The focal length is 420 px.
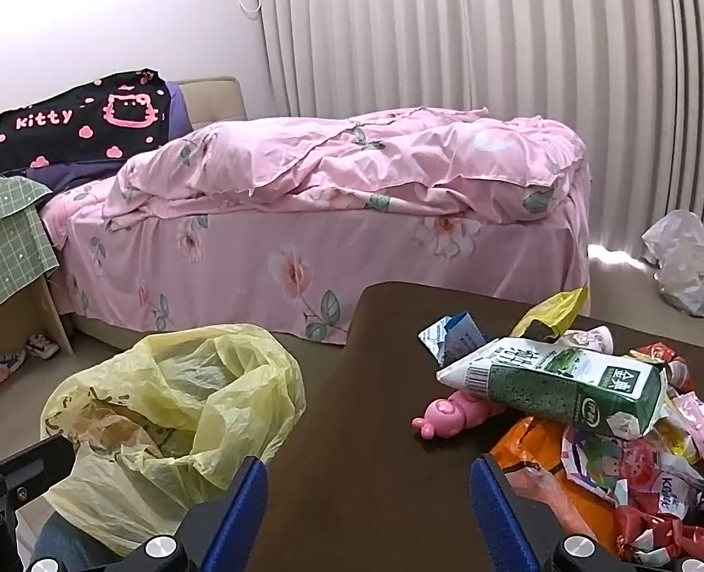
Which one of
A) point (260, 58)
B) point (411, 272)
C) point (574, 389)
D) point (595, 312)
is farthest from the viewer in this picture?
point (260, 58)

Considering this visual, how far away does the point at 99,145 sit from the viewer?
65.97 inches

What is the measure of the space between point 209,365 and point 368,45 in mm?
2465

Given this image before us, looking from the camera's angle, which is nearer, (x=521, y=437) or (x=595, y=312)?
(x=521, y=437)

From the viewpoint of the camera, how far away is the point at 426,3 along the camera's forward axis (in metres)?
2.035

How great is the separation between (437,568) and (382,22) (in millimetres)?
2687

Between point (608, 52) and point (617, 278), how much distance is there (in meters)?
1.211

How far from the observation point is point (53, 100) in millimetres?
1491

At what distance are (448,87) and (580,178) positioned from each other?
150.9 cm

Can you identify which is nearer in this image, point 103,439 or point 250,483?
point 250,483

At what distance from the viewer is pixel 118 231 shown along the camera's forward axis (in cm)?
109.3

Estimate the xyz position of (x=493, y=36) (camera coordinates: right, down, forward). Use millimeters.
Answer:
(736, -1401, 1928)

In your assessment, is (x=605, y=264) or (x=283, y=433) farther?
(x=605, y=264)

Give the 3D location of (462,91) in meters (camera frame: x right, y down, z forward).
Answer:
(0.603, -1.132, 2.170)

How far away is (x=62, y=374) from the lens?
137.5 centimetres

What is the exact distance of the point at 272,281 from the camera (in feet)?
2.746

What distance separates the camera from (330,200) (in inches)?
27.48

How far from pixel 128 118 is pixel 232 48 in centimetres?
103.8

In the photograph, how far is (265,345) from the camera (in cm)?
38.9

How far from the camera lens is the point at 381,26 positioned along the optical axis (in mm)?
2224

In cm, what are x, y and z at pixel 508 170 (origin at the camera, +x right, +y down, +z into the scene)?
(20.3, -15.9, 51.9)

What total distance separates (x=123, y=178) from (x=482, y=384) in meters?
1.107

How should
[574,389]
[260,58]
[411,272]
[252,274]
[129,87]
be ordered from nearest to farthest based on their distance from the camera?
[574,389] → [411,272] → [252,274] → [129,87] → [260,58]
